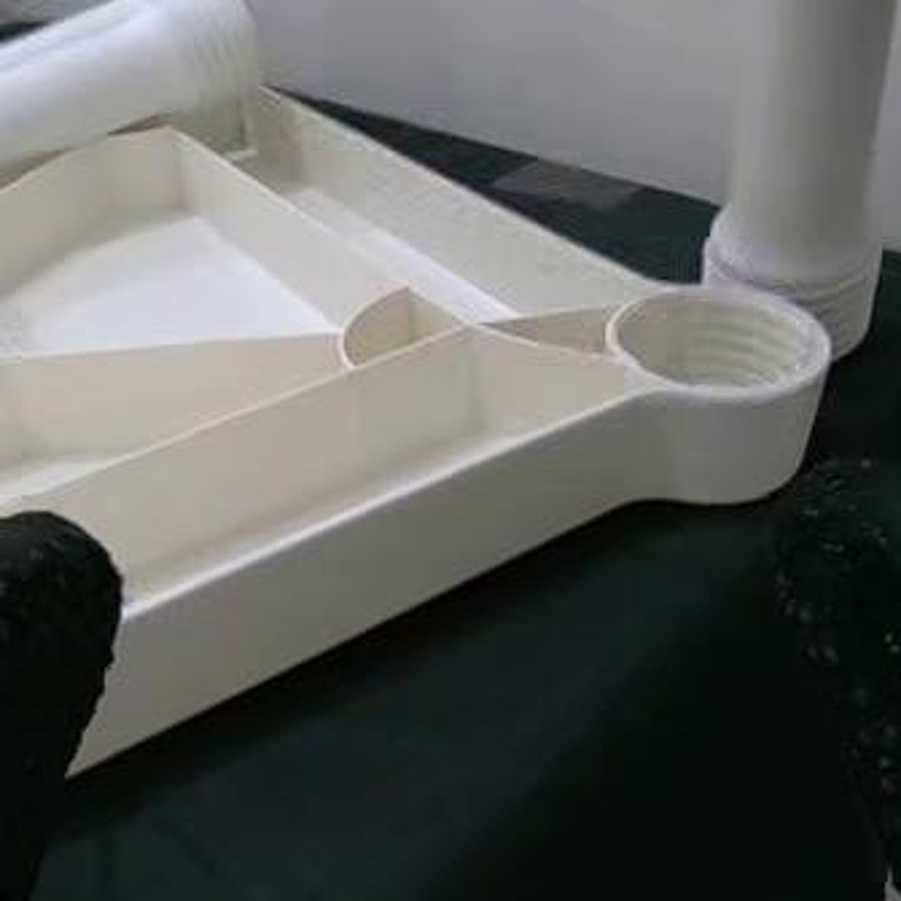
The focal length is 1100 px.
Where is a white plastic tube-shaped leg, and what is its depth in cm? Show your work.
Position in the image: (792, 235)
Edge pixels: (740, 101), (875, 121)
Apparent size = √((875 − 740)² + (121 − 101)²) = 136 px
Real size ≈ 4.3 cm
Depth = focal length × real size / apparent size = 1100 × 4.3 / 136 = 34.8 cm
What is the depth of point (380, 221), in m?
0.501
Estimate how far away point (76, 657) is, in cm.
9.2
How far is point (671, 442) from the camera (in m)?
0.311
